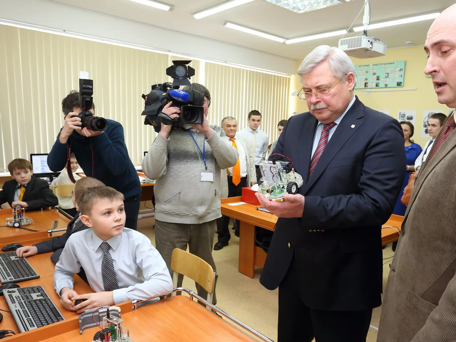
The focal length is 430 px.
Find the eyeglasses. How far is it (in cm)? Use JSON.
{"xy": [317, 92], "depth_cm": 146.6}
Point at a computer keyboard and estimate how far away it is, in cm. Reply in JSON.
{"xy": [31, 308], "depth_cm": 156.0}
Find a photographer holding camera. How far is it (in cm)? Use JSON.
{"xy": [188, 182], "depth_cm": 227.1}
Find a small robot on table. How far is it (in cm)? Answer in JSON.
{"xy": [106, 335], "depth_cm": 127.7}
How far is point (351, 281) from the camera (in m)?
1.477
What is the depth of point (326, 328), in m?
1.531
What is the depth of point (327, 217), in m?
1.380
